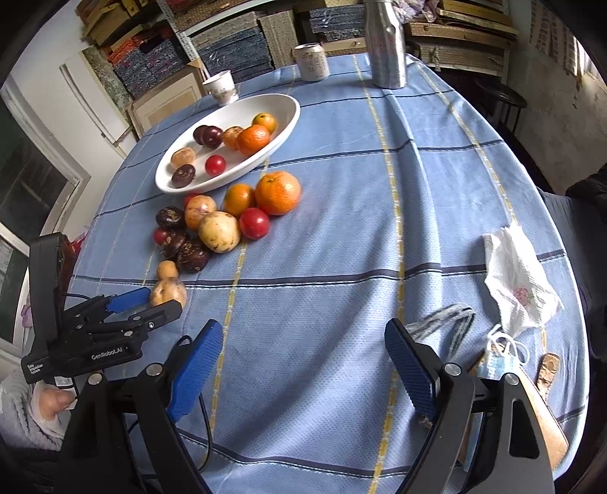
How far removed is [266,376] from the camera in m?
0.174

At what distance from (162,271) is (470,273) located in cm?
31.4

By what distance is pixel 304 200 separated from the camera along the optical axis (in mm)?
248

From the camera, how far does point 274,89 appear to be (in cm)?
44.0

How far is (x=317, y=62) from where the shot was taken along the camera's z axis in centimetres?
36.4

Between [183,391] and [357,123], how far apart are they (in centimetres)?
35.6

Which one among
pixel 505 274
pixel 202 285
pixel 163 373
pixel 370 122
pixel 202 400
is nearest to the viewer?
pixel 163 373

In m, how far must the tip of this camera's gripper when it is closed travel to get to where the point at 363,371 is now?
0.067

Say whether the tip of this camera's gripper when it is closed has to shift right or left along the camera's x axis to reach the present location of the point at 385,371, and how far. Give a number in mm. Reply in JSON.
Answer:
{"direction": "right", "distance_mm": 58}

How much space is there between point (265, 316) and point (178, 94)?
1498 millimetres

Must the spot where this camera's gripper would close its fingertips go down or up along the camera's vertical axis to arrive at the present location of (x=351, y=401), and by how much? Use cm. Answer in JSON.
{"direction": "down", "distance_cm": 6.8}

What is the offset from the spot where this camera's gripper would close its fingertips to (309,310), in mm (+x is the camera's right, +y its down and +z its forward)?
(2, 6, 63)

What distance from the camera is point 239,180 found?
29.4 cm

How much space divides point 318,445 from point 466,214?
246mm

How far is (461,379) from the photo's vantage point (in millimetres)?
61

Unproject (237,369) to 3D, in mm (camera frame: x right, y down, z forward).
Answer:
(-59, 97, 182)

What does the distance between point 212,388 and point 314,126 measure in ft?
1.185

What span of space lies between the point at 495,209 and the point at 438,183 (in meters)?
0.071

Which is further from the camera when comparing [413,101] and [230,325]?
[413,101]

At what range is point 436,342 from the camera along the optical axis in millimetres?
145

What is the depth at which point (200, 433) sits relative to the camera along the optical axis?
0.517 feet

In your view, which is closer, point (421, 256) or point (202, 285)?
point (421, 256)

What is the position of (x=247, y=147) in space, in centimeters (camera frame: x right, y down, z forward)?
(-7.4, -14.3, 27.0)

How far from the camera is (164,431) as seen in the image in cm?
4.4

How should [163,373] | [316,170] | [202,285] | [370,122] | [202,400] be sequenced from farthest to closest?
1. [370,122]
2. [316,170]
3. [202,285]
4. [202,400]
5. [163,373]

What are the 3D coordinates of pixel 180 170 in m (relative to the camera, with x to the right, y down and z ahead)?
(-0.189, -0.133, 0.301)

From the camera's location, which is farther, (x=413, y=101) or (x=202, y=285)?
(x=413, y=101)
